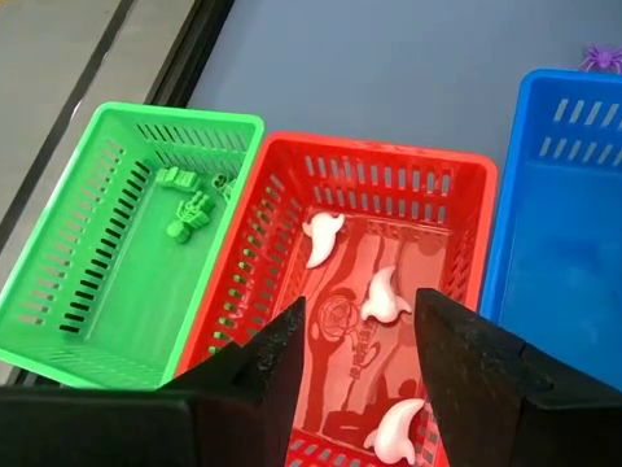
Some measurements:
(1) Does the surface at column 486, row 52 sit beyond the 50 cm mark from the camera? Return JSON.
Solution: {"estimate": false}
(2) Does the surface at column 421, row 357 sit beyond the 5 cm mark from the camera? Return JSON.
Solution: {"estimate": true}
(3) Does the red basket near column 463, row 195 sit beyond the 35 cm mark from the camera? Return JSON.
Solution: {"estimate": false}
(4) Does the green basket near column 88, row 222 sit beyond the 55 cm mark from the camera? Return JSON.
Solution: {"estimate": false}
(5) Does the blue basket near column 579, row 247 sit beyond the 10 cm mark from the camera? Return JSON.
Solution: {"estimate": true}
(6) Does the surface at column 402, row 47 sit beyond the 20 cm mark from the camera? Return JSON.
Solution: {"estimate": true}
